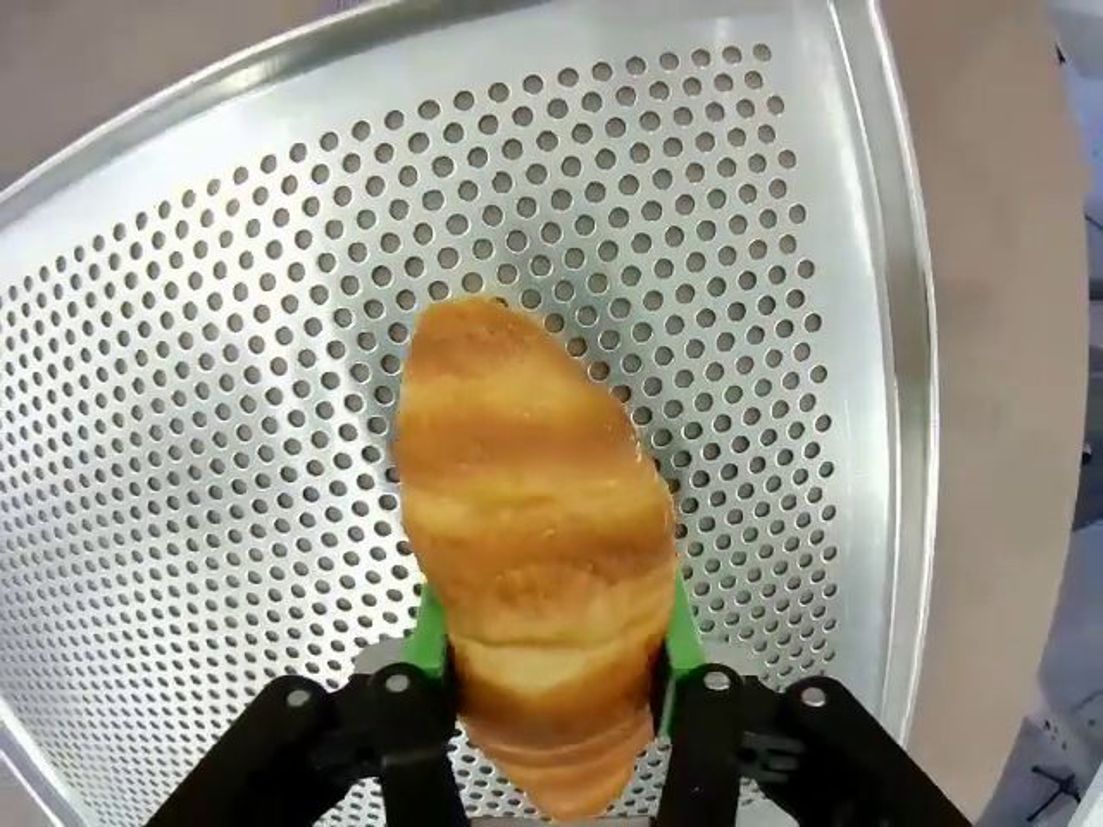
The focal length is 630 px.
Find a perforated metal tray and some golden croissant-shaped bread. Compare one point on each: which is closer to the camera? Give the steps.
Perforated metal tray: pixel (676, 180), depth ≈ 13.8 cm
Golden croissant-shaped bread: pixel (538, 516), depth ≈ 10.8 cm
Compare the depths: 10.8 < 13.8
Answer: golden croissant-shaped bread
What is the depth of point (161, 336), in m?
0.144
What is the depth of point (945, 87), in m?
0.131
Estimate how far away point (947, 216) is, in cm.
14.3
